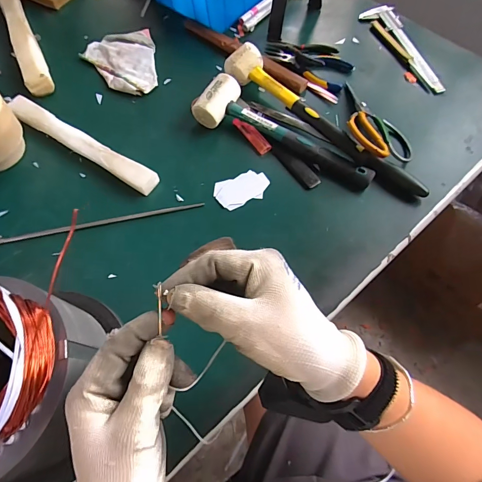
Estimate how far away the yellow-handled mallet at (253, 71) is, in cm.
51.4
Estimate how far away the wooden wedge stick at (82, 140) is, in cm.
53.8
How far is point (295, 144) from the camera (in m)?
0.486
